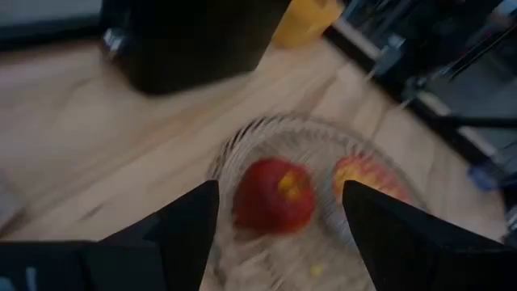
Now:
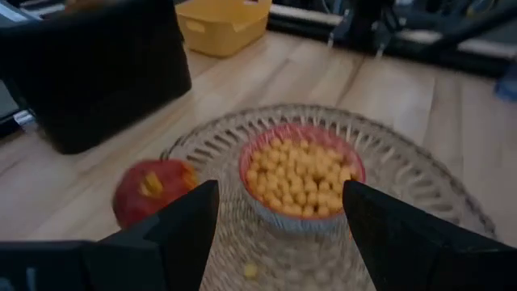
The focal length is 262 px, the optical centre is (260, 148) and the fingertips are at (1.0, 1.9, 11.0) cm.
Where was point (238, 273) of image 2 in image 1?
[303, 270]
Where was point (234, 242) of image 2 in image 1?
[302, 242]
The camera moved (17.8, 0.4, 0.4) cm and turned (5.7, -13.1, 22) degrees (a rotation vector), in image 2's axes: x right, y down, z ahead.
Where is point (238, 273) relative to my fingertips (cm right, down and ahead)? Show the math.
Same point in image 1: (303, 270)
Lens distortion: small
Without the rotation = (303, 270) rotated by (-5.7, 13.1, -22) degrees = (427, 274)
Parallax in x = 427 − 238 = 189 px
Pixels from centre = 427 − 260 = 167 px
Depth = (focal length × move right − pixels from centre × move ahead) ÷ parallax = (262 × 17.8 − 167 × 0.4) ÷ 189 = (4663.6 − 66.8) ÷ 189 = 4596.8 ÷ 189 = 24.3 cm
Right of the camera = (x − centre x) × depth ÷ focal length = (238 − 260) × 24.3 ÷ 262 = -2.0 cm
Down from the camera = (y − centre y) × depth ÷ focal length = (273 − 148) × 24.3 ÷ 262 = 11.6 cm
Offset = (right, down, depth) − fingertips = (-2.0, 11.6, 24.3) − (1.0, 1.9, 11.0) = (-3.0, 9.7, 13.3) cm
Is that point where the fingertips would close? no
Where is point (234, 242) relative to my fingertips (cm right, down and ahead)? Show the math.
Same point in image 1: (302, 242)
Lens distortion: small
Without the rotation = (302, 242) rotated by (-5.7, 13.1, -22) degrees = (412, 243)
Parallax in x = 412 − 234 = 178 px
Pixels from centre = 412 − 260 = 152 px
Depth = (focal length × move right − pixels from centre × move ahead) ÷ parallax = (262 × 17.8 − 152 × 0.4) ÷ 178 = (4663.6 − 60.8) ÷ 178 = 4602.8 ÷ 178 = 25.9 cm
Right of the camera = (x − centre x) × depth ÷ focal length = (234 − 260) × 25.9 ÷ 262 = -2.6 cm
Down from the camera = (y − centre y) × depth ÷ focal length = (242 − 148) × 25.9 ÷ 262 = 9.3 cm
Offset = (right, down, depth) − fingertips = (-2.6, 9.3, 25.9) − (1.0, 1.9, 11.0) = (-3.6, 7.4, 14.9) cm
Is that point where the fingertips would close? no
